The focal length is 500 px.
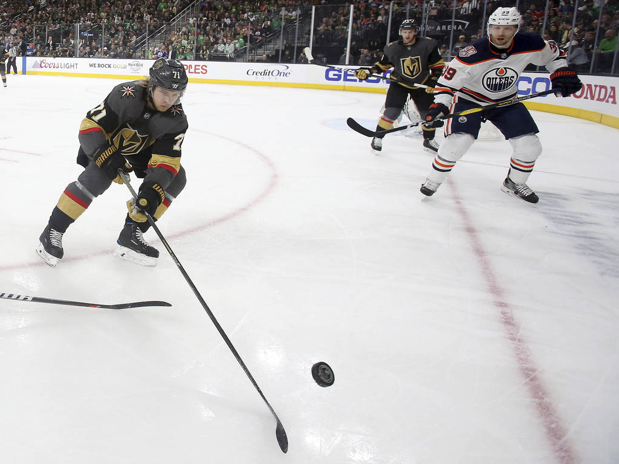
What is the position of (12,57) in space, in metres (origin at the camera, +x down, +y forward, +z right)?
(-4.59, 13.22, -7.81)

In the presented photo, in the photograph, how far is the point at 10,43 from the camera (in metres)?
15.7

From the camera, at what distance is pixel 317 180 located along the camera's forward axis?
3.43m

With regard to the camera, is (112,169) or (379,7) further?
(379,7)

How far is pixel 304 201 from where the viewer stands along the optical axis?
294cm

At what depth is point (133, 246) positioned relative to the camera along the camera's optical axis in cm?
200

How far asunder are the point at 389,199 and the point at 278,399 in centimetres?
199

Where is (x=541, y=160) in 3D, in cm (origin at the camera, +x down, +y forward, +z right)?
(-62, 436, 201)

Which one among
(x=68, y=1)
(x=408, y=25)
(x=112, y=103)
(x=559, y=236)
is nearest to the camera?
(x=112, y=103)

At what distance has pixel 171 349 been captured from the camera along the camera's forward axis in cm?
143

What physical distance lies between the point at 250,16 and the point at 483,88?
1145cm

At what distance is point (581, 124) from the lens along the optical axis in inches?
262

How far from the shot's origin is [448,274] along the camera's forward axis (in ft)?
6.71

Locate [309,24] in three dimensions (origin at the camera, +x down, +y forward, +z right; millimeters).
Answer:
(-4819, 11687, 7)

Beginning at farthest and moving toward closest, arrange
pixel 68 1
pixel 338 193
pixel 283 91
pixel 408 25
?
pixel 68 1, pixel 283 91, pixel 408 25, pixel 338 193

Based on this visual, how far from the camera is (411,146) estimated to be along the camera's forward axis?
481 centimetres

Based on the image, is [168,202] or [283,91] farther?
[283,91]

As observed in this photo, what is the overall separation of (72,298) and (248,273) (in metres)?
0.62

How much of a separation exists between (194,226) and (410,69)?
2.62 meters

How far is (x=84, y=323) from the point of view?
1.52 metres

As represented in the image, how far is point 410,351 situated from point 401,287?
45 cm

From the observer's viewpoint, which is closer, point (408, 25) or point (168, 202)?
point (168, 202)

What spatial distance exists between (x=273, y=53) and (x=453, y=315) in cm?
1148
